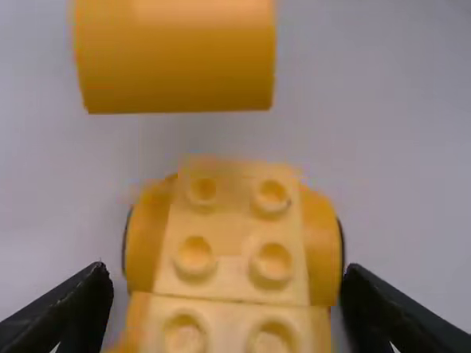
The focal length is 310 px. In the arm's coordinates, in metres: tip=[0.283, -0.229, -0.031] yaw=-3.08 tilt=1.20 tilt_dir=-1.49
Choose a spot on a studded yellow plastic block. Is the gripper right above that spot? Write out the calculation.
Studded yellow plastic block: pixel (233, 249)
Where the gripper would land: (224, 281)
Error right in the picture ≈ 0.004 m
Error up in the picture ≈ -0.006 m (measured in the arm's xy plane; from this camera angle, the point appears above the landing spot)
Picture right, in the arm's axes = (cos(yaw), sin(yaw)) = (cos(-3.08), sin(-3.08)) = (-0.998, -0.062)
Picture up, in the arm's axes = (-sin(yaw), cos(yaw)) = (0.062, -0.998)
Move = error right × picture right + error up × picture up = 0.004 × (-0.998, -0.062) + (-0.006) × (0.062, -0.998) = (-0.004, 0.006) m
Target = tip + move = (0.283, -0.229) + (-0.004, 0.006) = (0.279, -0.223) m
Length of the move = √((-0.004)² + 0.006²) = 0.007 m
Lined up (within 0.02 m)? 0.007 < 0.02, so yes
